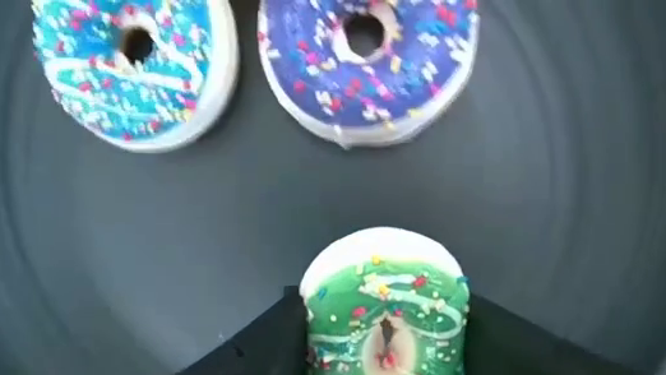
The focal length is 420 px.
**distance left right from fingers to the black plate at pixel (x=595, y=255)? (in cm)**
Right by 5.2 cm.

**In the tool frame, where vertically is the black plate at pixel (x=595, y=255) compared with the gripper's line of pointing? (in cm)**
Up by 1.4 cm.

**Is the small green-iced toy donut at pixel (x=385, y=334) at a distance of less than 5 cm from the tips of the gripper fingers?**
Yes.

